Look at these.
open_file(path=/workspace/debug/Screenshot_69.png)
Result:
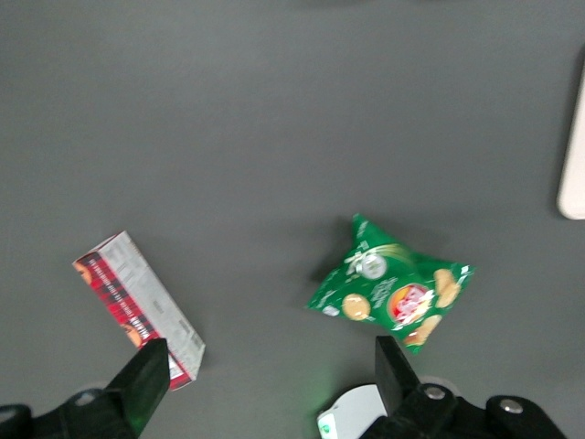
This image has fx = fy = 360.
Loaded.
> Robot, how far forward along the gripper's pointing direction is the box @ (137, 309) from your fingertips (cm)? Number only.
32.5
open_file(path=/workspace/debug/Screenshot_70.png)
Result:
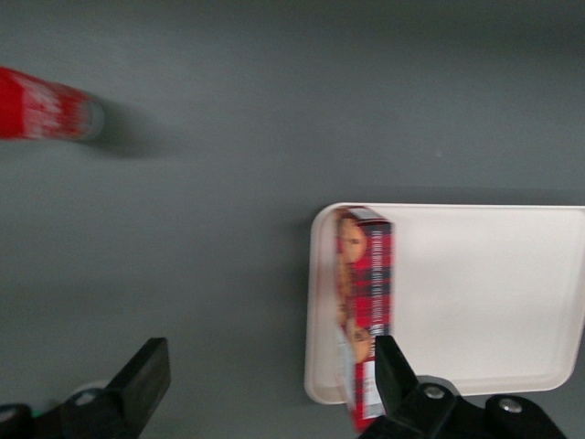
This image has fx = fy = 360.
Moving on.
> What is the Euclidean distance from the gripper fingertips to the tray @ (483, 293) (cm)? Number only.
38.9
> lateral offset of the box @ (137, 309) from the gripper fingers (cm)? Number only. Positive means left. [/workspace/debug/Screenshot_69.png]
21.0
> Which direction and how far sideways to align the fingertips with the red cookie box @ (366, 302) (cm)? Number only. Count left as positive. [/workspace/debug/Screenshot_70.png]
-7.5
